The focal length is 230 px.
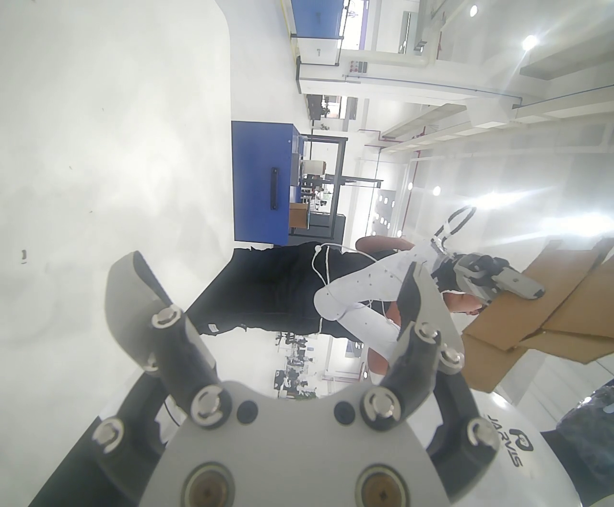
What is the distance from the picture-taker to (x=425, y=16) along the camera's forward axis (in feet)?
14.163

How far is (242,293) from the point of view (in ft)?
3.191

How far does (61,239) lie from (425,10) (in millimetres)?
7031

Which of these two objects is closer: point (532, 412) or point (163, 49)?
point (163, 49)

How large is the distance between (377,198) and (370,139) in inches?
69.09

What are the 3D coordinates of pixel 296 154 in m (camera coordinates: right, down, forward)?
(-0.007, -0.358, 0.827)

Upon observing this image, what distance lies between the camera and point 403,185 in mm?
6958

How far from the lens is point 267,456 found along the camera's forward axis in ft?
0.169

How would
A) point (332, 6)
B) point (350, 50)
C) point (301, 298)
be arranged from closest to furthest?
point (301, 298)
point (332, 6)
point (350, 50)

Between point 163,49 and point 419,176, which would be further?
point 419,176

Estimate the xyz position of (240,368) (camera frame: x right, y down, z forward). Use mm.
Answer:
(-853, 1680, 3341)

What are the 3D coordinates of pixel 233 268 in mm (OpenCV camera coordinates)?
(-281, 66, 1008)

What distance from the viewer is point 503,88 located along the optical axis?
408.7 centimetres

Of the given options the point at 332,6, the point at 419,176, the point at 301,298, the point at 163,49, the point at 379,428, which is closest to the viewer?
the point at 379,428

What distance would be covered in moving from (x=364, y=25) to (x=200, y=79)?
6.690 meters

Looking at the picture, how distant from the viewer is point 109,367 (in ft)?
0.892

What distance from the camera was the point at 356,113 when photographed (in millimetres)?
6581

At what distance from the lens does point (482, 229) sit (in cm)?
487.5

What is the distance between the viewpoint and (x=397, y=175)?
701.8cm

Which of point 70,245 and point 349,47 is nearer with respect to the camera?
point 70,245

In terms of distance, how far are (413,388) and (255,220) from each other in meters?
0.779

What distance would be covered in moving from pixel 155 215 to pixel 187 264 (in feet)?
0.433

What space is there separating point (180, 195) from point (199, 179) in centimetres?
8.1
